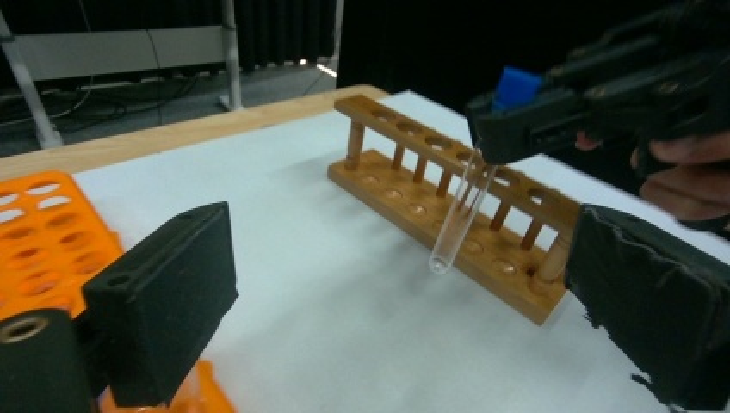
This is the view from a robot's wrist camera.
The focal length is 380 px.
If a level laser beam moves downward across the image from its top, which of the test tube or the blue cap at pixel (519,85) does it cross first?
The blue cap
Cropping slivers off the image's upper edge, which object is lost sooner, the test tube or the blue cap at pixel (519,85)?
The blue cap
